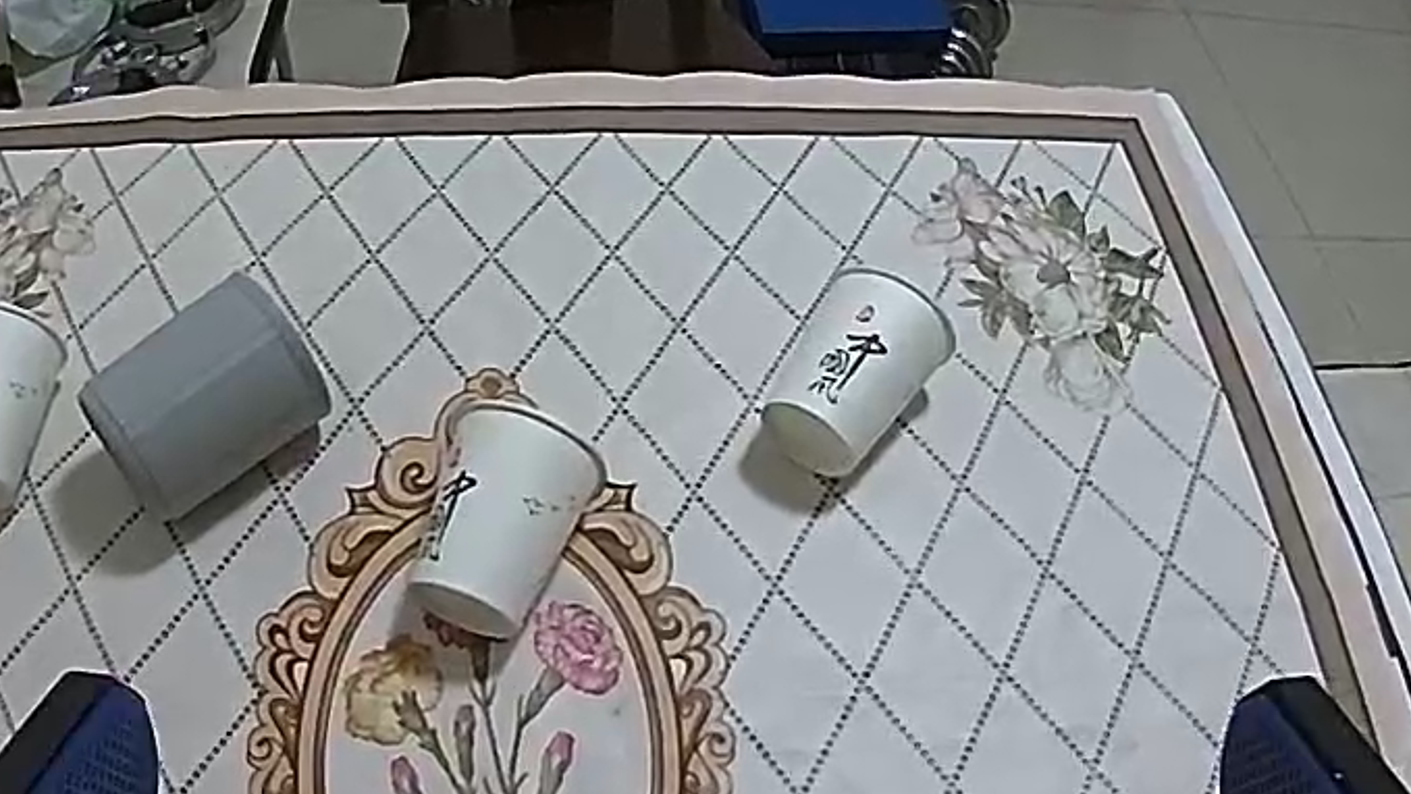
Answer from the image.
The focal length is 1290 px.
the grey cylindrical cup at (217, 383) observed depth: 568 millimetres
the white paper cup at (516, 479) observed depth: 558 millimetres
width of the white paper cup at (516, 479): 60 millimetres
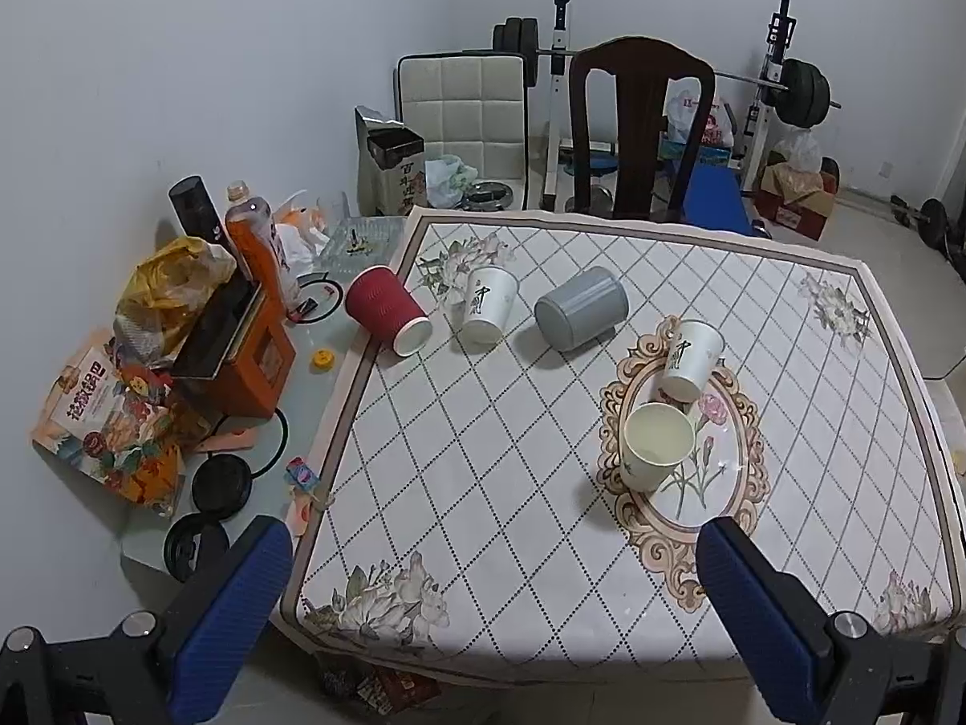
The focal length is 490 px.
the white printed cup at (658, 433) observed depth: 479 millimetres
the red cup at (377, 299) observed depth: 634 millimetres
width of the red cup at (377, 299): 74 millimetres
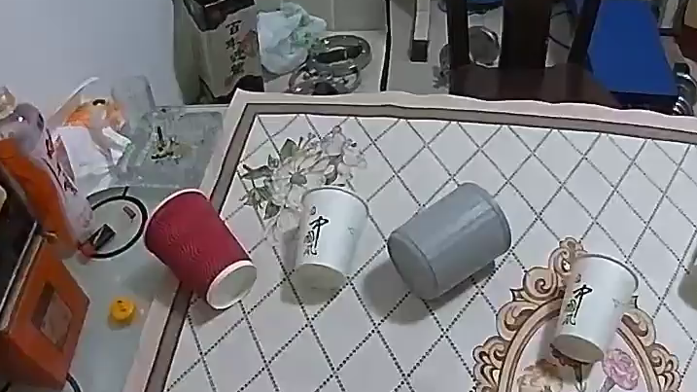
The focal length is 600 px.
the grey cup at (452, 236) observed depth: 572 millimetres
the red cup at (188, 236) observed depth: 592 millimetres
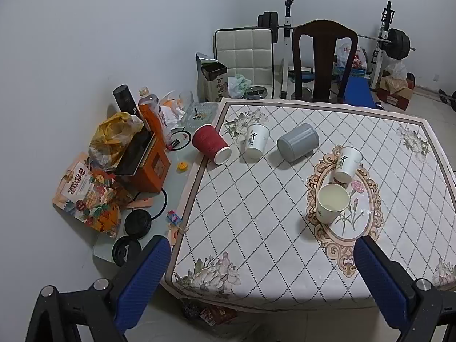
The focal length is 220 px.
the grey cup at (302, 139) observed depth: 626 millimetres
the white printed cup at (332, 198) observed depth: 487 millimetres
